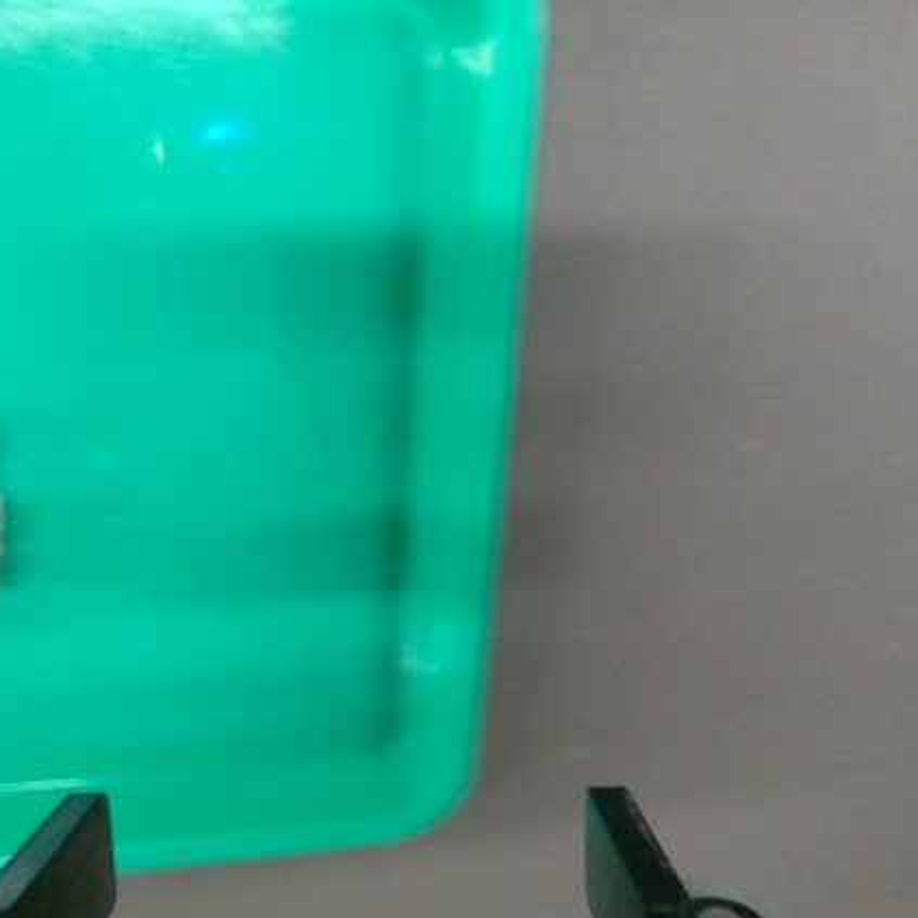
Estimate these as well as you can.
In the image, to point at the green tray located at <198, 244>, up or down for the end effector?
Camera frame says up.
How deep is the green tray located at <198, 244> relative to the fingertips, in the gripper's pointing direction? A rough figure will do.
Still 11 centimetres.
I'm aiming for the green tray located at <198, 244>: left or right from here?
It's left for the green tray located at <198, 244>.
